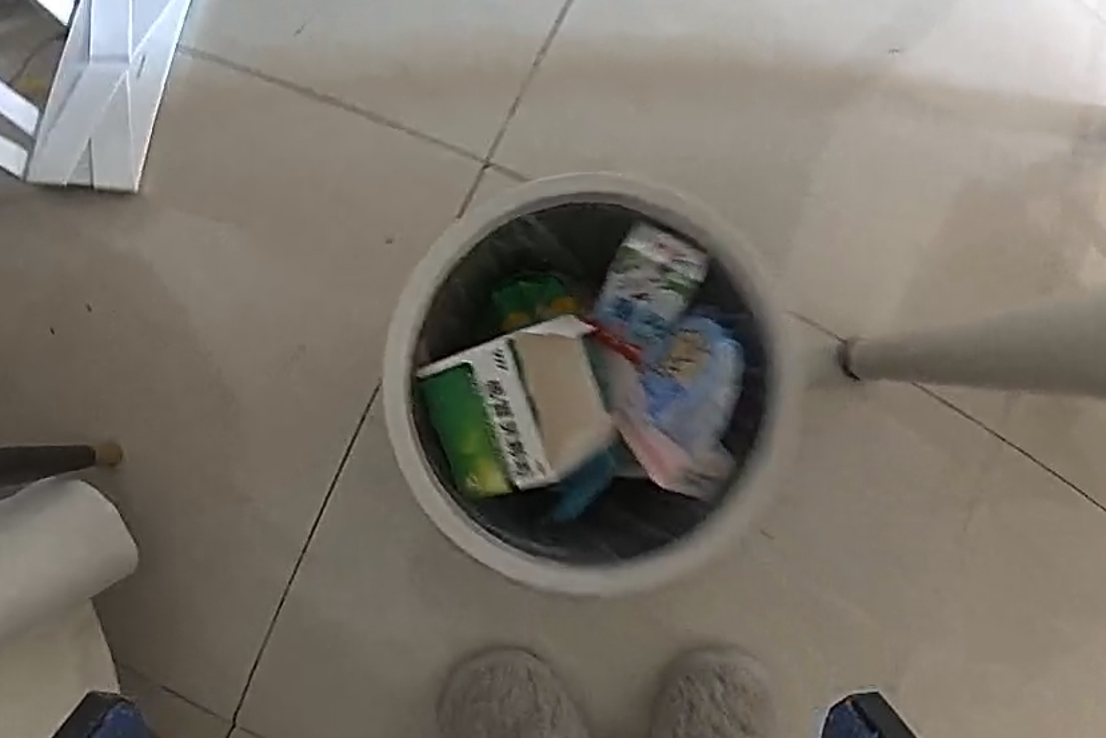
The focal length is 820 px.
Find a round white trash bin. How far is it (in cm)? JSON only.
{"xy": [639, 538], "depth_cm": 54.3}
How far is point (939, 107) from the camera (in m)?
0.763
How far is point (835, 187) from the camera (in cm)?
77.0
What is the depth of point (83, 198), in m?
0.777
